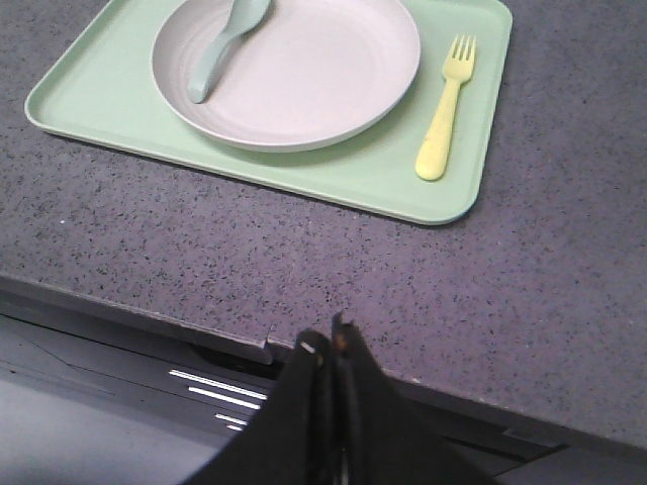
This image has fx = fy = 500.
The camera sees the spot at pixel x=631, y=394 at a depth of 294 millimeters.
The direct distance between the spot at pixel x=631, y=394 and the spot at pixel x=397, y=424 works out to 286 millimeters.
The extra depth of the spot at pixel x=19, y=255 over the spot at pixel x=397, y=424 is 285 millimeters.
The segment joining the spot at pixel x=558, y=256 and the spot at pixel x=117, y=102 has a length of 372 millimeters.
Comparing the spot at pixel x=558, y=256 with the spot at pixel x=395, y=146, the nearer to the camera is the spot at pixel x=558, y=256.
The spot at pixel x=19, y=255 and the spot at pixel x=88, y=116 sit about 133 millimeters from each other.
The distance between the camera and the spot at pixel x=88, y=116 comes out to 424 millimeters.
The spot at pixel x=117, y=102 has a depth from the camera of 432 millimeters.
